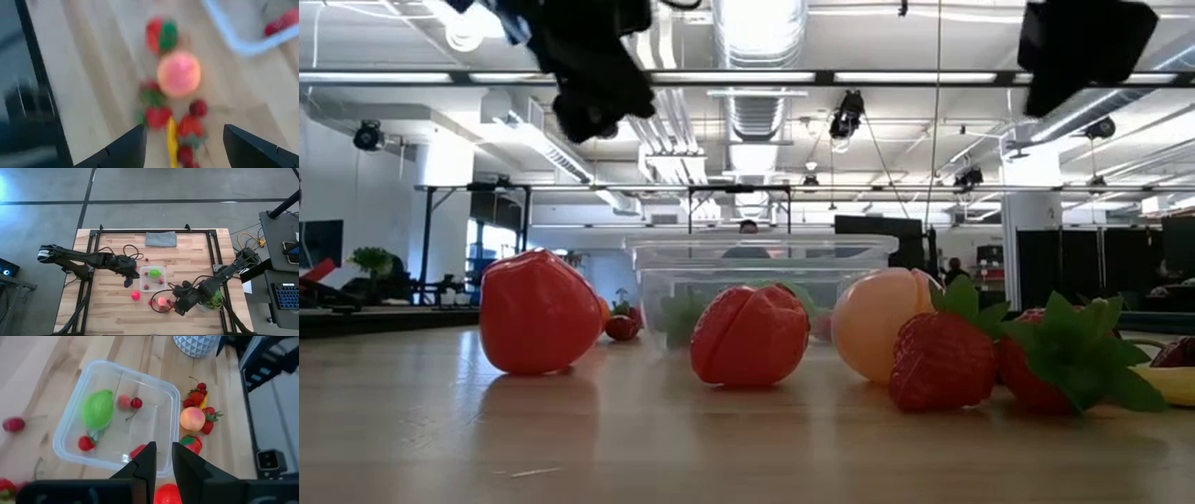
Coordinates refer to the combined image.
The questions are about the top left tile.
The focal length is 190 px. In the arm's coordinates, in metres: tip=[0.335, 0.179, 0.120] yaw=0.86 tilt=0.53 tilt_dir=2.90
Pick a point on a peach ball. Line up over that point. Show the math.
Peach ball: pixel (179, 73)
Going straight down, the gripper lands at: (207, 126)
Offset right in the image: about -0.026 m
Offset up in the image: about 0.058 m
Image right, in the arm's axes = (cos(yaw), sin(yaw)) = (cos(0.86), sin(0.86)) = (0.652, 0.758)
Image up, in the arm's axes = (-sin(yaw), cos(yaw)) = (-0.758, 0.652)
Move = offset right * image right + offset up * image up = -0.026 * (0.652, 0.758) + 0.058 * (-0.758, 0.652) = (-0.061, 0.018) m
Goal = tip + move = (0.335, 0.179) + (-0.061, 0.018) = (0.274, 0.197) m
Distance to move = sqrt((-0.061)^2 + 0.018^2) = 0.064 m
Lined up already (within 0.02 m)? 0.064 >= 0.02, so no
